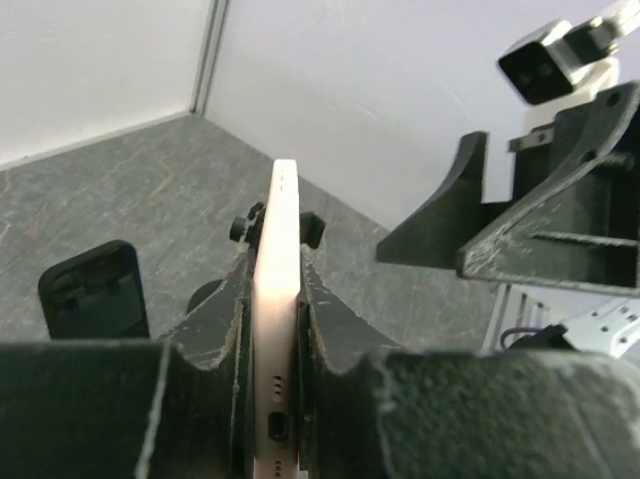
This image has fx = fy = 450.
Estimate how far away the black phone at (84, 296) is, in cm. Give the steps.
Physical span ≈ 7.5 cm
Edges: (42, 303), (142, 287)
Span in the image = √((142 - 42)² + (303 - 287)²) = 101 px
Depth = focal length × physical span / span in the image = 450 × 7.5 / 101 = 33.4 cm
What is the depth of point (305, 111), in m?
0.881
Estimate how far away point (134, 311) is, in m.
0.355
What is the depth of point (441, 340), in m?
0.641
